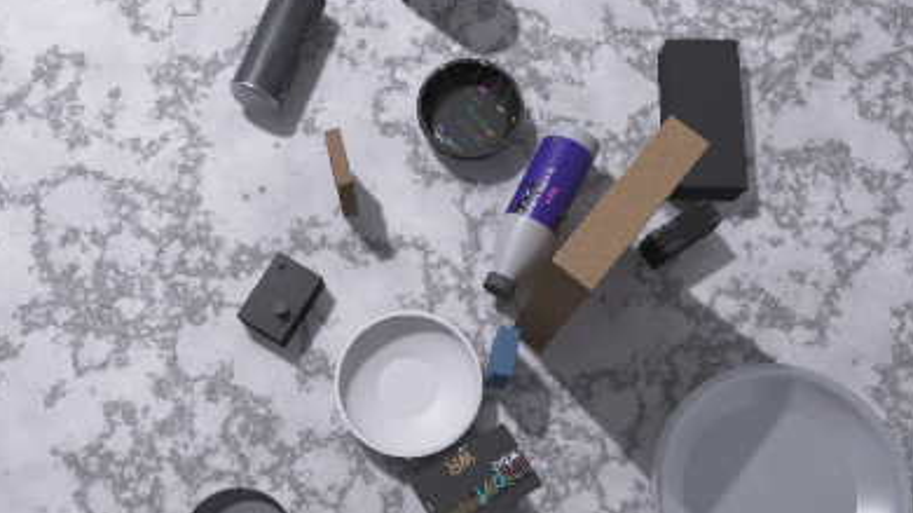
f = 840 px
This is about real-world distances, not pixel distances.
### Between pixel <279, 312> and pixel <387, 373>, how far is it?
roughly 11.7cm

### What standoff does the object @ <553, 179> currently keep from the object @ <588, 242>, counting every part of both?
roughly 1.6cm

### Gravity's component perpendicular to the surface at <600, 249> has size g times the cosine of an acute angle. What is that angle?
roughly 0°

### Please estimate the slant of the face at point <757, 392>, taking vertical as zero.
roughly 57°

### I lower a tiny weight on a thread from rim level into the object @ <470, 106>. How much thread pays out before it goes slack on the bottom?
roughly 2.7cm

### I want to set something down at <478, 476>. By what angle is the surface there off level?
roughly 0°

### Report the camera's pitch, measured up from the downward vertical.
roughly 18°

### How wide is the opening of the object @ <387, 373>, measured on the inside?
roughly 12.7cm

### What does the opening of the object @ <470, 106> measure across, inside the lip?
roughly 9.7cm

